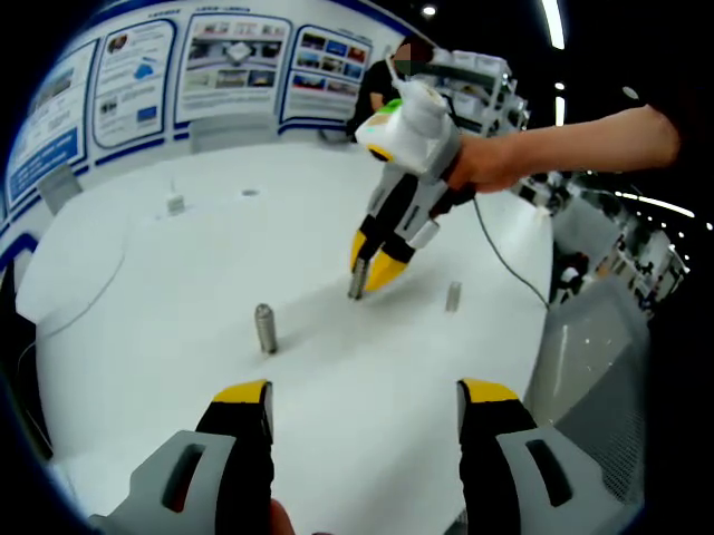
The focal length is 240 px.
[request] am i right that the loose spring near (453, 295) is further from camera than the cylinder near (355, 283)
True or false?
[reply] true
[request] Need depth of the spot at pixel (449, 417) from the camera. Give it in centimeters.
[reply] 18.1
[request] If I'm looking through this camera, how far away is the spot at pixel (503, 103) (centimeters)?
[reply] 205.8
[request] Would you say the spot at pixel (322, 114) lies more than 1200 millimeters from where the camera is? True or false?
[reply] true
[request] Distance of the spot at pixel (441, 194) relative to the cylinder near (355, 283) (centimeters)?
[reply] 13.4
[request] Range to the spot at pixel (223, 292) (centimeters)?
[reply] 24.2
